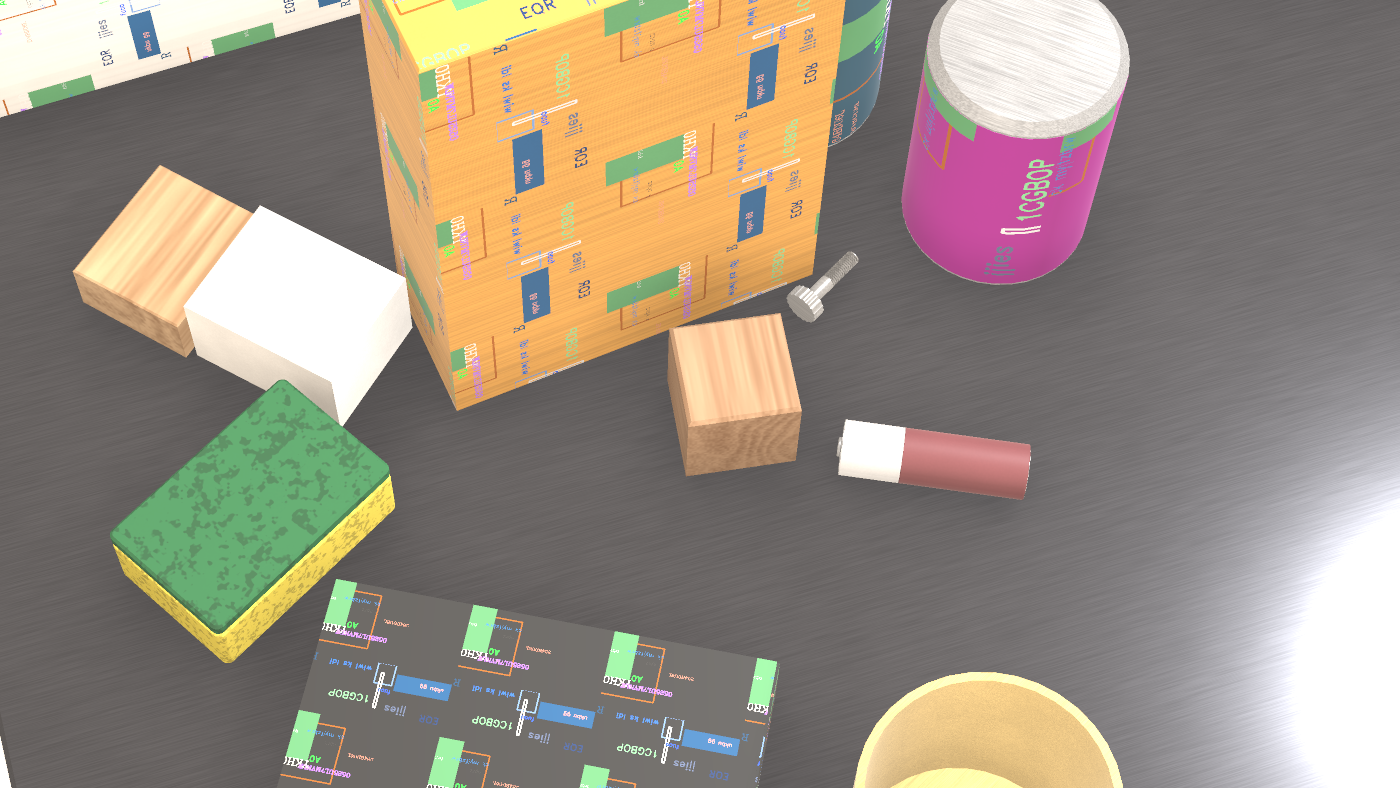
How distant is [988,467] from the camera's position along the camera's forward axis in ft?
3.23

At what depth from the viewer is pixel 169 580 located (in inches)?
37.01

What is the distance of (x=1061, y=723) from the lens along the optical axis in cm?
88.0

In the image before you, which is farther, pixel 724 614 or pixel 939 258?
pixel 939 258

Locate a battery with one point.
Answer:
(934, 459)

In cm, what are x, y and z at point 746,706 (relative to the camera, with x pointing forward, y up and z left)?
(92.5, -10.9, -1.6)

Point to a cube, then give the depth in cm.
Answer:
[733, 394], 97.2 cm

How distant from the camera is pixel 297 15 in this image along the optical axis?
1087mm

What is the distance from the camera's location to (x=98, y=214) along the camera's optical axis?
41.40 inches

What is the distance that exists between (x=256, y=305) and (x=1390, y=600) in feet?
1.43

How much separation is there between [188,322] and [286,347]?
0.147 ft

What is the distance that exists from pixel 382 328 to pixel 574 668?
0.16 meters

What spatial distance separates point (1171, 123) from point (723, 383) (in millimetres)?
240

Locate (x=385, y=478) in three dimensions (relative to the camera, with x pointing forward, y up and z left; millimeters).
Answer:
(966, -31, 114)

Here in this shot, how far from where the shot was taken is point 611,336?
1.02 meters

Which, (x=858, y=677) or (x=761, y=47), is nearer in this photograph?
(x=761, y=47)

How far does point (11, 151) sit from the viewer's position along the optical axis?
1065mm

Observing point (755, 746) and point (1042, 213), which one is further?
point (1042, 213)

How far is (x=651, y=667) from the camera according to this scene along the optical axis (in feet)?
3.05
